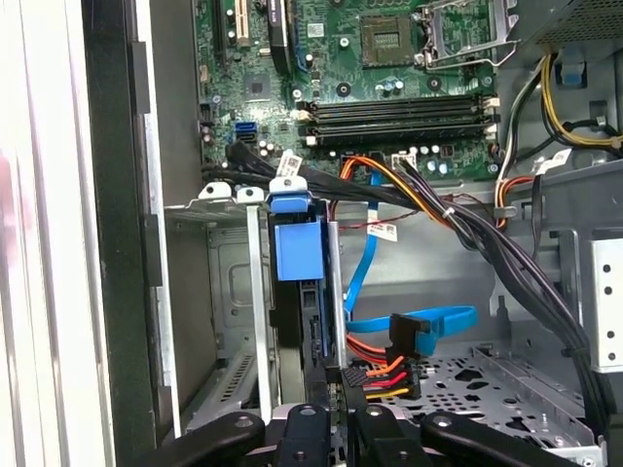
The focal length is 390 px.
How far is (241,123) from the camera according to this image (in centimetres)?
31.4

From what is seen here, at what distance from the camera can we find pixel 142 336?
164 millimetres

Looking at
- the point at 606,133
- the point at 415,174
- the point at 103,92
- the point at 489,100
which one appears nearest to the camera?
the point at 103,92

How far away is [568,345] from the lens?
8.07 inches

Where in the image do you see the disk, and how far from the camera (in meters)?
(299,251), 0.179 meters

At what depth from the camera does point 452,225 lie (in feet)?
0.854

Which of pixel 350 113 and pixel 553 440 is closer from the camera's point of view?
pixel 553 440

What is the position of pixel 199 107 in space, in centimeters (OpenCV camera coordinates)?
(-8.9, -10.5, 31.1)

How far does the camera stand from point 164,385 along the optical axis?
0.560 ft

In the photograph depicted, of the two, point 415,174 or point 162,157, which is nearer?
point 162,157

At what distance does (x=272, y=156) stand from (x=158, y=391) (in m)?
0.203

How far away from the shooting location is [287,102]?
31.9cm

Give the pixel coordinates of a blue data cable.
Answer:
(456, 319)

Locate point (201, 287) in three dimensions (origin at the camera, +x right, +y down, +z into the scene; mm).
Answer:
(-84, 39, 303)

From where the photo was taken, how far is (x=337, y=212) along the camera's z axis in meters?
0.335

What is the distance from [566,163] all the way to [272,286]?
20.7cm

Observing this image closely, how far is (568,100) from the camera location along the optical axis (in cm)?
32.6

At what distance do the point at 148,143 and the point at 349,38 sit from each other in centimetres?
22.0

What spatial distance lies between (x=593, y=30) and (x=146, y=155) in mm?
318
